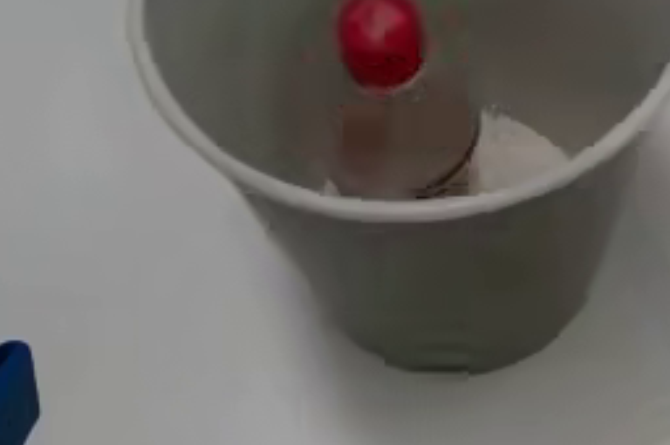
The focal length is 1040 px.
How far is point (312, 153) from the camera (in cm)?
51.1
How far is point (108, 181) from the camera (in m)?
0.588
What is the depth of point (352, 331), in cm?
48.7
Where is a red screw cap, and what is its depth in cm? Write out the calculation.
Pixel: (375, 37)
Opposite edges: (338, 39), (422, 39)
Apparent size = 422 - 338 = 84 px
Real size ~ 2.9 cm
Depth = focal length * real size / apparent size = 1040 * 2.9 / 84 = 35.9 cm
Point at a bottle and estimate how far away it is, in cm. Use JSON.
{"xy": [399, 119], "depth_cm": 37.3}
